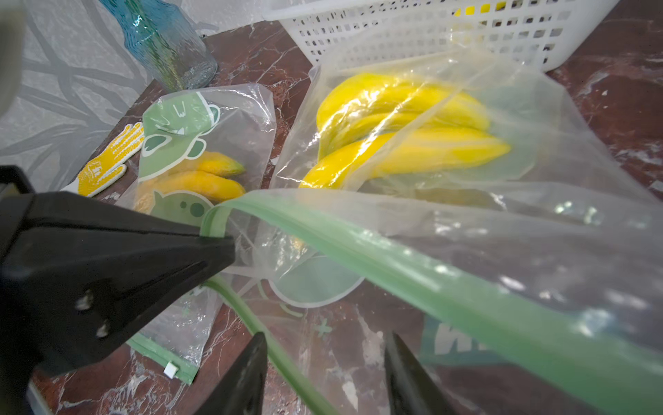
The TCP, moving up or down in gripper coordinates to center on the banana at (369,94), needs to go 8.1 cm up.
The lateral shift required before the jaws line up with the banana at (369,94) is 3.9 cm to the right.
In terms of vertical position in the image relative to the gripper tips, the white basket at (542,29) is further up.
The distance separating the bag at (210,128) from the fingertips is 28.9 cm.
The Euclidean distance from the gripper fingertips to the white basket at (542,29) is 27.4 cm.
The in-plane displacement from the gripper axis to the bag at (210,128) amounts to 14.7 cm to the left and 4.1 cm up.
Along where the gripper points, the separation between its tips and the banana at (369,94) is 16.6 cm.
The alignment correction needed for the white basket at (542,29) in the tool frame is 17.6 cm to the right and 12.5 cm up.
